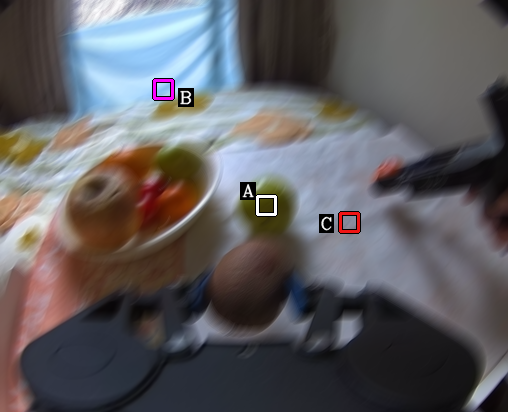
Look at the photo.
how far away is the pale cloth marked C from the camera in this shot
0.244 metres

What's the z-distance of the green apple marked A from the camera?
0.206 metres

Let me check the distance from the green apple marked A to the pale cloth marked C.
0.104 metres

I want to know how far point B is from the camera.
1.288 metres

